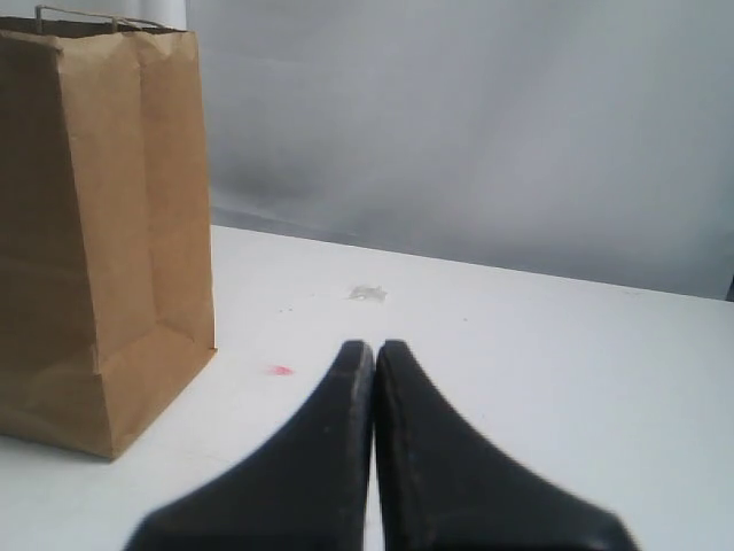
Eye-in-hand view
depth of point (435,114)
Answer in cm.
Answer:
about 76.8 cm
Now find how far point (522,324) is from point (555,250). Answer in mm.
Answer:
about 227 mm
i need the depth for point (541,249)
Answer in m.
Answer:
about 0.782 m
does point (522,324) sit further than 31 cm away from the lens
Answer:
yes
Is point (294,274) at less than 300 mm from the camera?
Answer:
no
